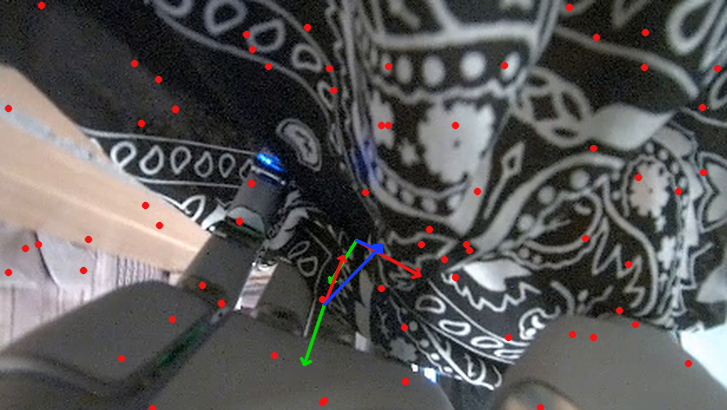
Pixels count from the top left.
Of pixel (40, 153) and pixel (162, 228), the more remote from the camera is pixel (162, 228).
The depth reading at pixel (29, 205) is 380 millimeters.
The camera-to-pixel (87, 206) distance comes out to 365 millimeters.
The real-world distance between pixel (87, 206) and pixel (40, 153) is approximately 112 millimeters.
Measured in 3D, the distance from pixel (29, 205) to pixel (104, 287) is 229 millimeters.
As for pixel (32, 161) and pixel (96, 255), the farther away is pixel (96, 255).
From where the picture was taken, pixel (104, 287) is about 568 millimeters away.
